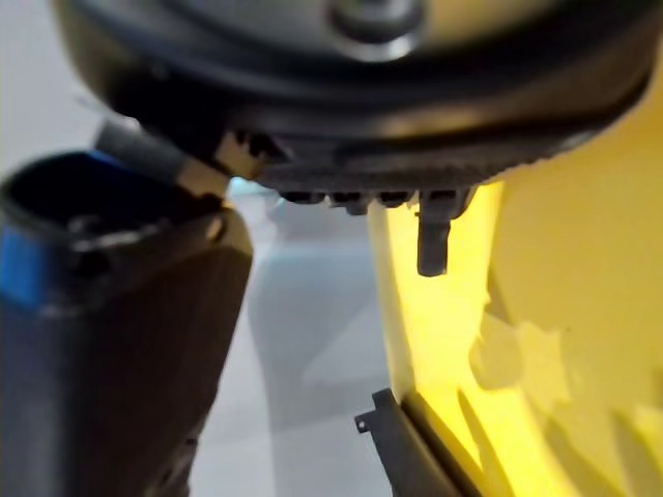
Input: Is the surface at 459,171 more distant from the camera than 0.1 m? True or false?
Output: false
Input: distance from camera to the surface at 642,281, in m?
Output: roughly 0.077 m
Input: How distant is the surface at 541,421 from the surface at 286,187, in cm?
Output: roughly 12.5 cm
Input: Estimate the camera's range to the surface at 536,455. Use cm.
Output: roughly 12.2 cm
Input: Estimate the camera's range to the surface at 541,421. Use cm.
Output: roughly 11.7 cm
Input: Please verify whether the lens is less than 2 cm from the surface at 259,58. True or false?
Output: false
